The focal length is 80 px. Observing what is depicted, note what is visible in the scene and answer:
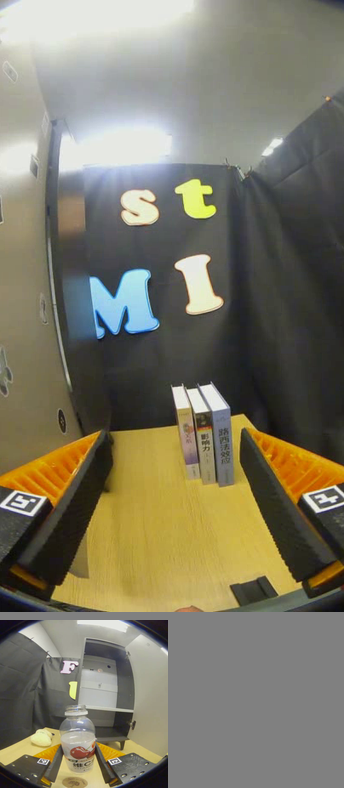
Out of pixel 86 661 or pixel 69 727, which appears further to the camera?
pixel 86 661

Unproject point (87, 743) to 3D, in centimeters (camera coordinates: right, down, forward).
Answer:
(0.7, 6.4, 9.3)

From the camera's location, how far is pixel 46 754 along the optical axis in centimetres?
8.0

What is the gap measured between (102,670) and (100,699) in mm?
241

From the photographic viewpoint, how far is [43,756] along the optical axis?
75 millimetres

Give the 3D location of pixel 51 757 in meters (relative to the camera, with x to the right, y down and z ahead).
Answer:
(-0.047, 0.093, 0.077)

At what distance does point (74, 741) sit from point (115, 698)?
1.526 ft

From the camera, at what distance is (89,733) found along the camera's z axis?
0.10 meters

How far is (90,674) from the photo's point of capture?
1.545 ft

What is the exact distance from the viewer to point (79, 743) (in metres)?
0.09

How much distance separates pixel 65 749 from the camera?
0.307 feet

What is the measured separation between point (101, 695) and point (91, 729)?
40.1 centimetres

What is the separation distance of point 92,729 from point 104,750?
0.163 ft

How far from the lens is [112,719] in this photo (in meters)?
0.50

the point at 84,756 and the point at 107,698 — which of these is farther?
the point at 107,698

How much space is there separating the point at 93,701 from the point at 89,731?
382 mm

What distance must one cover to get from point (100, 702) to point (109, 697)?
75 millimetres

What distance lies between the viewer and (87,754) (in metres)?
0.09

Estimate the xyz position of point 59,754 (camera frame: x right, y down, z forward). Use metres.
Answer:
(-0.037, 0.092, 0.088)

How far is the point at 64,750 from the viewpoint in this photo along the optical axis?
9.5 cm

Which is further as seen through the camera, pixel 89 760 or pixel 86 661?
pixel 86 661
